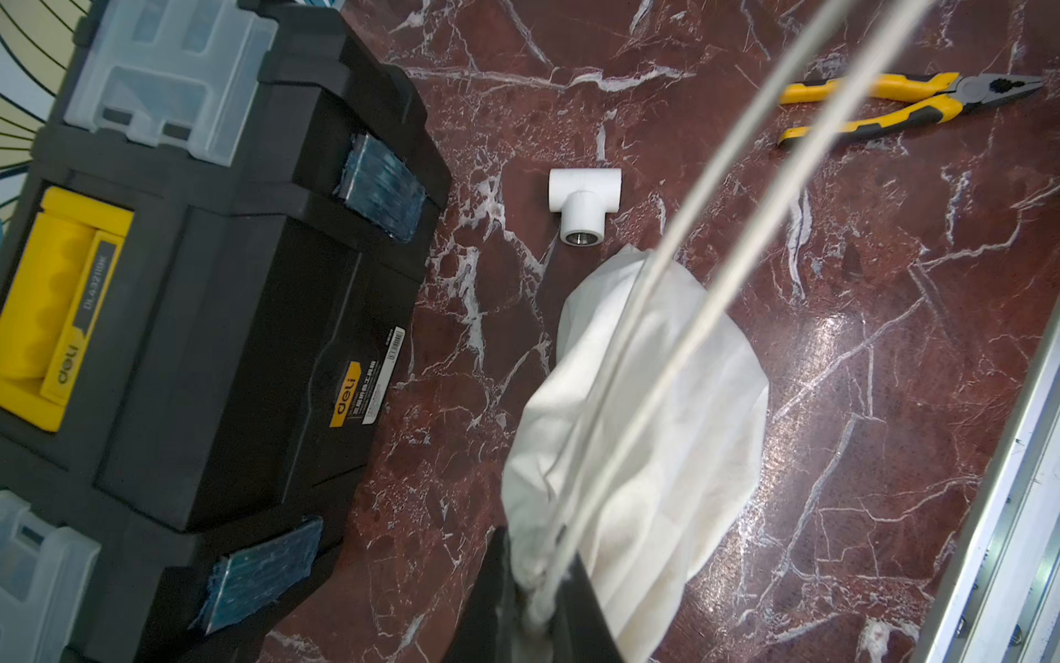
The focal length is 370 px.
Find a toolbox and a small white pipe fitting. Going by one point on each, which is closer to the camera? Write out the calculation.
Toolbox: at (215, 247), depth ≈ 19.6 cm
Small white pipe fitting: at (583, 189), depth ≈ 31.5 cm
Compare the depths: 19.6 < 31.5
Closer to the camera: toolbox
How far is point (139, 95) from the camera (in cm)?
21.4
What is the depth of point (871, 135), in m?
0.303
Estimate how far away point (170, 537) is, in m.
0.193
